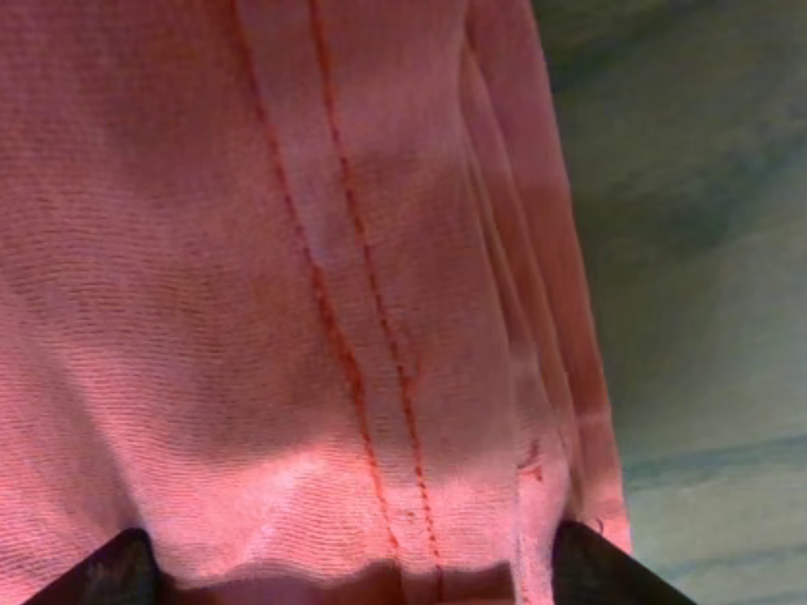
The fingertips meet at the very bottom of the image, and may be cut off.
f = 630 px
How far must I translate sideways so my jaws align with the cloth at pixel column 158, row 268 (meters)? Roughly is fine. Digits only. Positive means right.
-0.02

